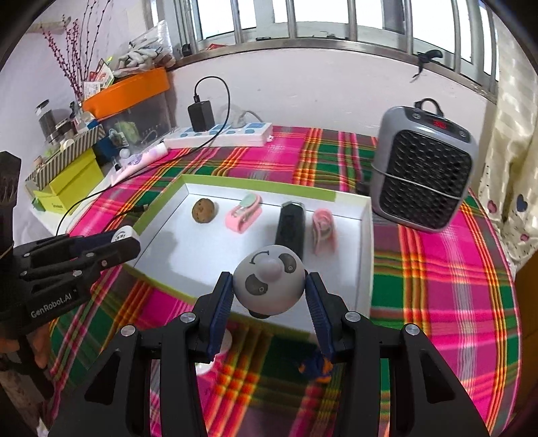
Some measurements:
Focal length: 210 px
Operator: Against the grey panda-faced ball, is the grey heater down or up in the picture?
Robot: Up.
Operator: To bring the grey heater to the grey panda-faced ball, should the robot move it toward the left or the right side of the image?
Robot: Left.
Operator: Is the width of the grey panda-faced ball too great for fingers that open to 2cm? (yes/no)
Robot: Yes.
